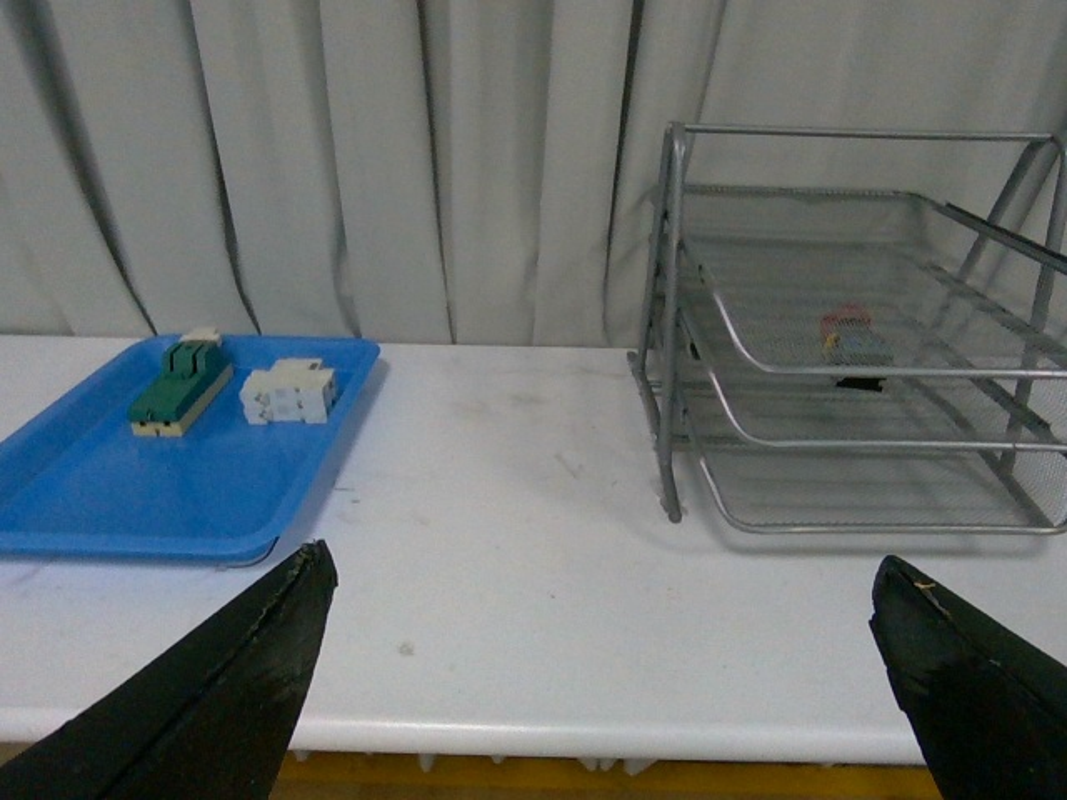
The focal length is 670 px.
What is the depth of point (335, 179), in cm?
64.5
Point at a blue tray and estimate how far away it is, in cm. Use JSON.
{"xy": [264, 470], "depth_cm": 54.9}
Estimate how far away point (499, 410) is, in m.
0.635
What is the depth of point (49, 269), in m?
0.697
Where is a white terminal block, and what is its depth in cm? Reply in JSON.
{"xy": [294, 390], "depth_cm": 59.5}
